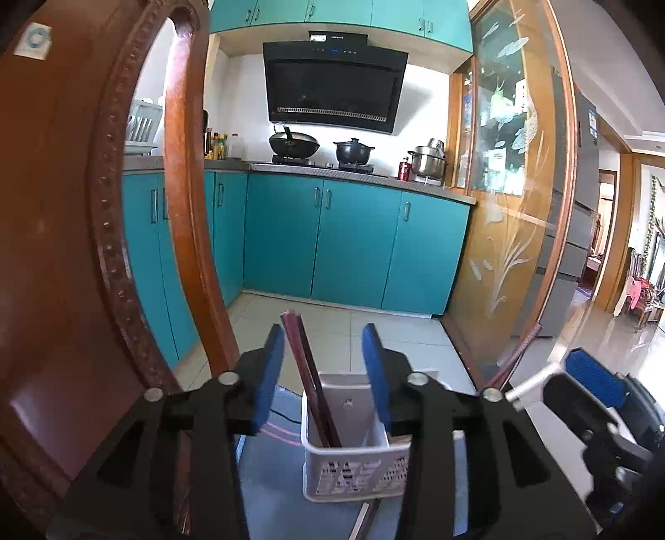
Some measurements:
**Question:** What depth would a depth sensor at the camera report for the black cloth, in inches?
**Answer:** No black cloth in view, so I can't say.

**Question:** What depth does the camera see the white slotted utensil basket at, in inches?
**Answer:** 6.3 in

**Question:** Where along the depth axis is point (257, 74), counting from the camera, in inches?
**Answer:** 61.8 in

